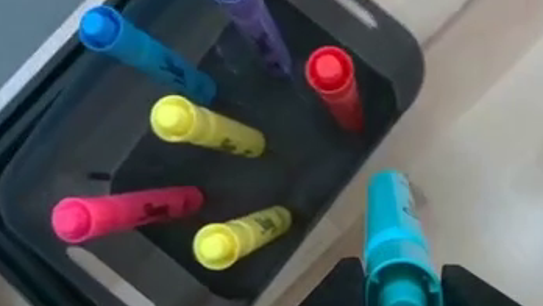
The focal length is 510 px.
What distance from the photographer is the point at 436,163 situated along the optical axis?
306mm

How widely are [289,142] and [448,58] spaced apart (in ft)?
0.37

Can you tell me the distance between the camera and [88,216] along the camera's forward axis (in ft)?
0.73

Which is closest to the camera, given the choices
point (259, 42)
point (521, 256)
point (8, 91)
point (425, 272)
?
point (425, 272)

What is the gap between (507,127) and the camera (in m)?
0.30

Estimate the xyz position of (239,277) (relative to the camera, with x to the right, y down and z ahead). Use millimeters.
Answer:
(-20, 80, 328)

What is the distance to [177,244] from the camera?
338mm

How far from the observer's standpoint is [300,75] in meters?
0.33

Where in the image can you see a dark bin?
[49, 224]

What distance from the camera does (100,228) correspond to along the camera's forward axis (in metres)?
0.23

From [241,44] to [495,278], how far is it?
219 mm

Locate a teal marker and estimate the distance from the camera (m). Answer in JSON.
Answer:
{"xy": [390, 230], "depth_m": 0.117}

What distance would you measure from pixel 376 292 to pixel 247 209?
23.6cm

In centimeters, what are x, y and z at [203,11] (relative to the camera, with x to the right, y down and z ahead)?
(-4.1, -8.9, 34.3)

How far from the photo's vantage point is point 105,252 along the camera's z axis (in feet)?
1.14

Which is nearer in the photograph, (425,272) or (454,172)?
(425,272)

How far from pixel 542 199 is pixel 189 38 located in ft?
0.81

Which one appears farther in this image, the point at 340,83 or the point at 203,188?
the point at 203,188

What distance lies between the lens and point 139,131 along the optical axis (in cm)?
34.8
